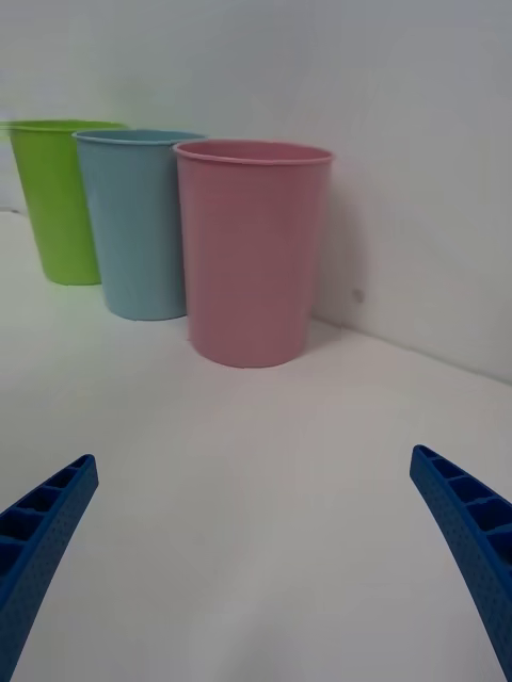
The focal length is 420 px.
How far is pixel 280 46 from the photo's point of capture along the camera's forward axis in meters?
0.474

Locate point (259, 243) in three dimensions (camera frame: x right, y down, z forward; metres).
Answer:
(0.008, -0.097, 0.405)

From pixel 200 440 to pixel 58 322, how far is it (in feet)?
0.971

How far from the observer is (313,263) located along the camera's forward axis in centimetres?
45.6

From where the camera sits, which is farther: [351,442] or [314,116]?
[314,116]

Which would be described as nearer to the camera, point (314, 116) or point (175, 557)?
point (175, 557)

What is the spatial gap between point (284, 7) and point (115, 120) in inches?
13.23

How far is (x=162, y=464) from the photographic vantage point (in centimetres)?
35.2

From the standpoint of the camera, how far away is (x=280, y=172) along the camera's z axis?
0.367 metres

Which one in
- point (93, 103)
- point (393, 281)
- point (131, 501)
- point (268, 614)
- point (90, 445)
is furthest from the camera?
point (93, 103)

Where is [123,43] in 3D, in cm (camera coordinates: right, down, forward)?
(-18.7, -43.9, 60.2)

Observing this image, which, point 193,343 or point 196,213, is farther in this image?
point 193,343

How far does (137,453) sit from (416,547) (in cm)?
23.2

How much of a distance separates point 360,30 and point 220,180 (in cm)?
22.6

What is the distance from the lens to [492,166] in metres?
0.402

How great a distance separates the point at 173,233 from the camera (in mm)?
513

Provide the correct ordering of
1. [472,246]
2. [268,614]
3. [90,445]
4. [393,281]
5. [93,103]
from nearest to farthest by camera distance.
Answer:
[268,614] → [90,445] → [472,246] → [393,281] → [93,103]

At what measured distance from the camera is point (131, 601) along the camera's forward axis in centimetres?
25.6

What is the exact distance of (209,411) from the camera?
411mm

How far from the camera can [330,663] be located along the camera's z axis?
0.232 metres

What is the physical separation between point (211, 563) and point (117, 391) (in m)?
0.213

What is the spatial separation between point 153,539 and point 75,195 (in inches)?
18.90

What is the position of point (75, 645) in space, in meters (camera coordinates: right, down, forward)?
(-0.100, 0.171, 0.235)
